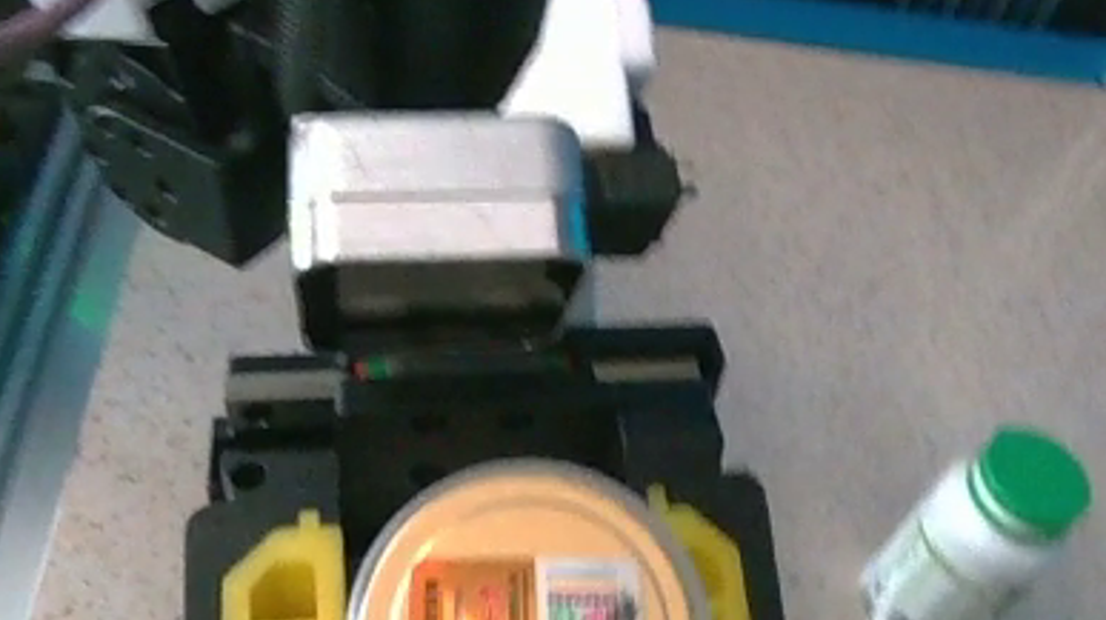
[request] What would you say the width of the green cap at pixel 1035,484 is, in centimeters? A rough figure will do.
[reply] 4
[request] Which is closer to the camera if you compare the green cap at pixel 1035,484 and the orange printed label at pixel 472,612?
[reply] orange printed label
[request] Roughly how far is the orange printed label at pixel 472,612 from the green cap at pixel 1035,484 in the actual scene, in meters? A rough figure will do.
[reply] 0.32
